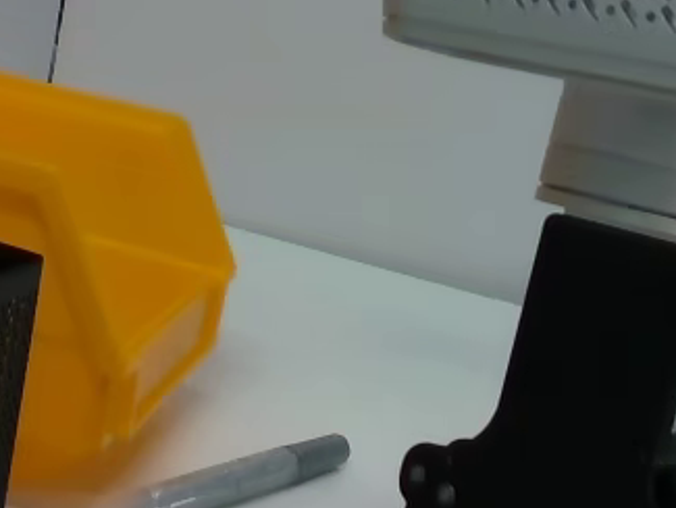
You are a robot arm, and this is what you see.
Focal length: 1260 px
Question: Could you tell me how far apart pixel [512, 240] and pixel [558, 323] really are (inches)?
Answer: 20.5 in.

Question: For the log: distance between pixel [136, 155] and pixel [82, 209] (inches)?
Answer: 1.4 in.

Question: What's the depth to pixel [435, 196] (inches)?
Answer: 32.5 in.

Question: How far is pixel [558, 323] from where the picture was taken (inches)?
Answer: 12.0 in.

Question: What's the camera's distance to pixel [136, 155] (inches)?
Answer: 21.1 in.

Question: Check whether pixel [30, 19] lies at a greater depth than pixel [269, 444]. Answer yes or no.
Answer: Yes.

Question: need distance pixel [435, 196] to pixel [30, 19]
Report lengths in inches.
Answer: 11.5 in.

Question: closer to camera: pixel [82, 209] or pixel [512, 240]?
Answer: Pixel [82, 209].

